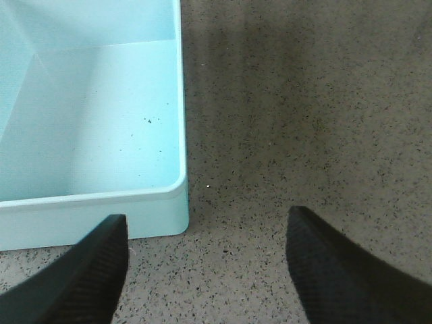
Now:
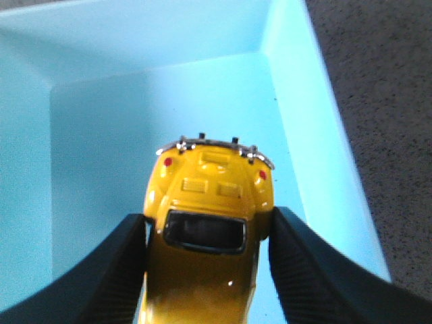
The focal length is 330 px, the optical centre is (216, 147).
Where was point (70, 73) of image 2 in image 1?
[49, 42]
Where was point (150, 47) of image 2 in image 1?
[101, 24]
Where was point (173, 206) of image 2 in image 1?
out of view
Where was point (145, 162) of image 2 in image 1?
[84, 92]
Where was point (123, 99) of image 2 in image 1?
[80, 61]
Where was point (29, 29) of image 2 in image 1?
out of view
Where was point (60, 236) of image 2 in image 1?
[11, 128]
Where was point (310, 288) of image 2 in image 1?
on the gripper
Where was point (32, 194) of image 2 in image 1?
[0, 94]
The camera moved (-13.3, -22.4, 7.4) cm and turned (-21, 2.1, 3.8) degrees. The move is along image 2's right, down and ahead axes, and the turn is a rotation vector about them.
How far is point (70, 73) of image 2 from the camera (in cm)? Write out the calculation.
In image 1: (49, 42)
Lens distortion: small
Without the rotation = (49, 42) rotated by (21, -2.1, -3.8) degrees = (-18, -105)
Parallax in y = -105 - 73 = -178 px
Pixels from centre = -105 - 147 = -252 px
Depth = (focal length * move down - pixels from centre * move ahead) / parallax = (330 * (-22.4) - (-252) * 7.4) / (-178) = (-7392 - (-1864.8)) / (-178) = -5527.2 / (-178) = 31.1 cm
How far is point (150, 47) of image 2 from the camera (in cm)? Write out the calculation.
In image 1: (101, 24)
Lens distortion: small
Without the rotation = (101, 24) rotated by (21, -2.1, -3.8) degrees = (42, -136)
Parallax in y = -136 - 47 = -183 px
Pixels from centre = -136 - 147 = -283 px
Depth = (focal length * move down - pixels from centre * move ahead) / parallax = (330 * (-22.4) - (-283) * 7.4) / (-183) = (-7392 - (-2094.2)) / (-183) = -5297.8 / (-183) = 28.9 cm
